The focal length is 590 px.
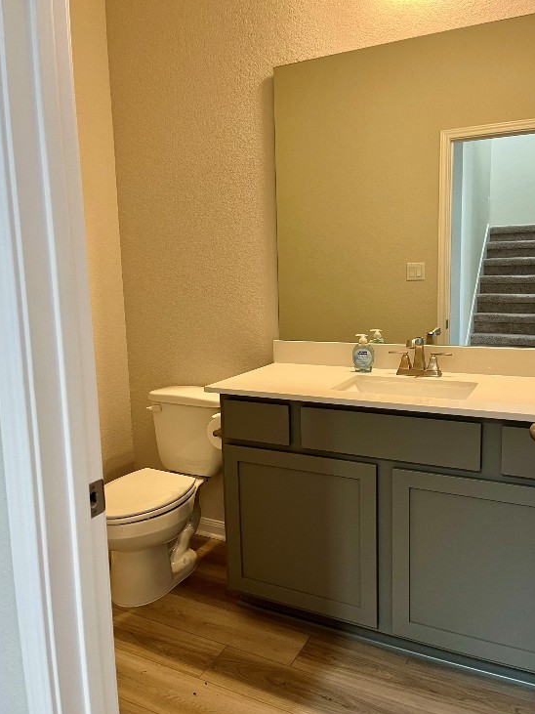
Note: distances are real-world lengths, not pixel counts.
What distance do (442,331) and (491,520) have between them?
0.74 metres

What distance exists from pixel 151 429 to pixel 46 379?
2210 millimetres

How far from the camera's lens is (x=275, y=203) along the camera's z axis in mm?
2444

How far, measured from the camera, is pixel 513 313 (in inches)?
80.8

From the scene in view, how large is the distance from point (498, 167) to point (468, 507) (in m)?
1.13

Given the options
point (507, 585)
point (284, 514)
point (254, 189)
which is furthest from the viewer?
point (254, 189)

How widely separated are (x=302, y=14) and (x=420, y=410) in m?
1.60

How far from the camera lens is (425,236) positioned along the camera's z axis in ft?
7.11

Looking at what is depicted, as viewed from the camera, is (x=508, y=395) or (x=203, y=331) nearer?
(x=508, y=395)

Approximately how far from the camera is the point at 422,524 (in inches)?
70.2

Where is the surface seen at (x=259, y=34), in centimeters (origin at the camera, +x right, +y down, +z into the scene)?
(-3, -130, 237)

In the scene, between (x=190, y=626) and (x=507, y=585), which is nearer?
(x=507, y=585)

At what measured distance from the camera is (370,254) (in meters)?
2.27

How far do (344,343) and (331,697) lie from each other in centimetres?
123

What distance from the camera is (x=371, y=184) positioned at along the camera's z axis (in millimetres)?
2229

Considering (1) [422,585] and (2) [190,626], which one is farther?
(2) [190,626]

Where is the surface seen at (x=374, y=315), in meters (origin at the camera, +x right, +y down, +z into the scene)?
(0.42, -0.16, 2.30)

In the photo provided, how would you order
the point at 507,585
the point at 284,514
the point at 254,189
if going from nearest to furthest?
the point at 507,585
the point at 284,514
the point at 254,189

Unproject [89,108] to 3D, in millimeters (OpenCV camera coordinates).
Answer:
(-809, -1126, 2668)

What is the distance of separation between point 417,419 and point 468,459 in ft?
0.58

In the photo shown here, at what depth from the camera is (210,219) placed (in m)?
2.61

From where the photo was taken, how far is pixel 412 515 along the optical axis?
1793 mm

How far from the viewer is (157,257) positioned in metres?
2.78
